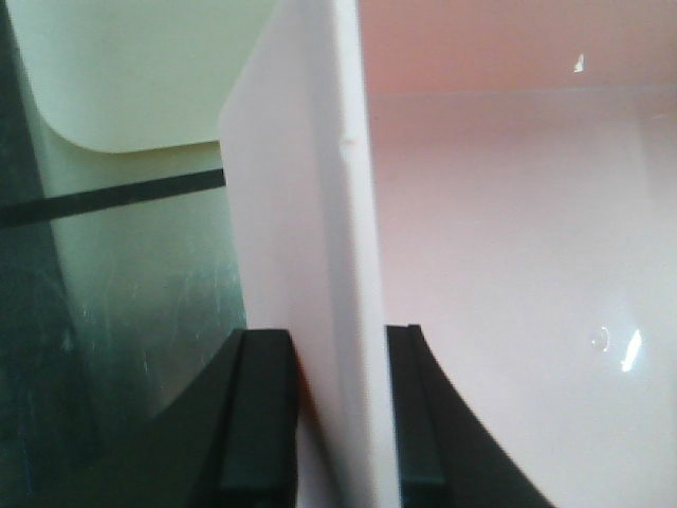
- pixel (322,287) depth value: 0.089 m.
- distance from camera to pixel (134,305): 0.283 m.
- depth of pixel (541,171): 0.229 m.
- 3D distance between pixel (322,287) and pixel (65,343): 0.228 m.
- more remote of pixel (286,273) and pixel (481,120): Pixel (481,120).
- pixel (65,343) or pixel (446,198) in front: Pixel (446,198).
